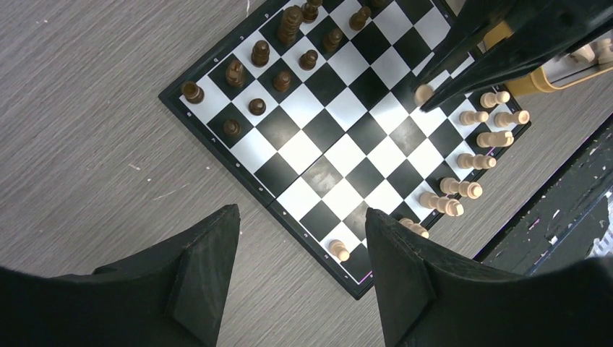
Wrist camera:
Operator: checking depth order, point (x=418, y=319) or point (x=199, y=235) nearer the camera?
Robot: point (x=418, y=319)
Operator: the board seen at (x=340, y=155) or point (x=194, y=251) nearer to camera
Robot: point (x=194, y=251)
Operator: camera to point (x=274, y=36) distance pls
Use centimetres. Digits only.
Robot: 29.3
